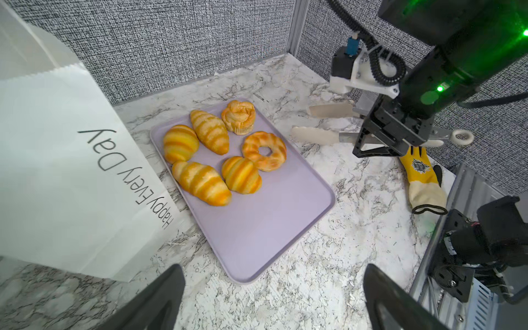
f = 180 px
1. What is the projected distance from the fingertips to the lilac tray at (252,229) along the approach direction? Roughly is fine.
20 cm.
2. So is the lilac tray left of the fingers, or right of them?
Left.
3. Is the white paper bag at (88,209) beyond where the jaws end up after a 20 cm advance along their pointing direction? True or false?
False.
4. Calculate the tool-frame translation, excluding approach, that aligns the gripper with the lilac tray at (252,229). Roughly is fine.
Left: 3 cm, down: 16 cm.
